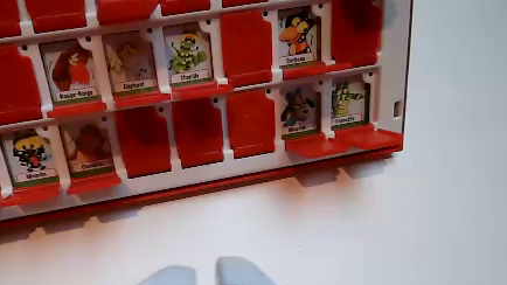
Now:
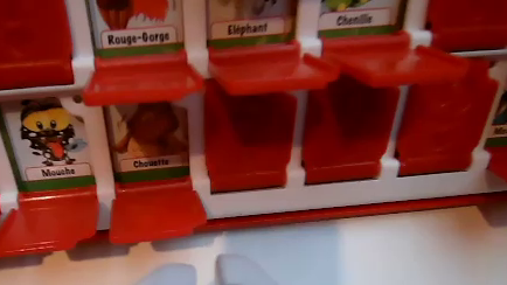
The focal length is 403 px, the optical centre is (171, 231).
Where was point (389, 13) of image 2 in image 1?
[207, 72]
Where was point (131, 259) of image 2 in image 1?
[85, 230]
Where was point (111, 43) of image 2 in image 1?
[61, 98]
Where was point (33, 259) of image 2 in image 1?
[22, 236]
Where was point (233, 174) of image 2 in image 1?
[139, 165]
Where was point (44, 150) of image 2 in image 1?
[27, 161]
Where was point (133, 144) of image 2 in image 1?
[80, 154]
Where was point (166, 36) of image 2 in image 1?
[91, 92]
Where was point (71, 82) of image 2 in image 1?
[41, 117]
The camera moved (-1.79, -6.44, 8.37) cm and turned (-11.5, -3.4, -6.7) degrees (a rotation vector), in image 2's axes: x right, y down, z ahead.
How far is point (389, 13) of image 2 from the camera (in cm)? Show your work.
In image 1: (207, 72)
Lens distortion: small
With the camera's turn undone = (207, 72) rotated by (11.5, 3.4, 6.7) degrees = (262, -25)
Disparity in x = 262 - 389 = -127 px
Pixels from centre = 262 - 171 = 91 px
Depth = (focal length × move right - pixels from centre × move ahead) / disparity = (403 × (-1.79) - 91 × 8.37) / (-127) = (-721.37 - 761.67) / (-127) = -1483.04 / (-127) = 11.7 cm
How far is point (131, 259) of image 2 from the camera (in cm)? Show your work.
In image 1: (85, 230)
Lens distortion: small
With the camera's turn undone = (85, 230) rotated by (11.5, 3.4, 6.7) degrees = (114, 140)
Disparity in y = 140 - 259 = -119 px
Pixels from centre = 140 - 231 = -91 px
Depth = (focal length × move down - pixels from centre × move ahead) / disparity = (403 × (-6.44) - (-91) × 8.37) / (-119) = (-2595.32 - (-761.67)) / (-119) = -1833.65 / (-119) = 15.4 cm
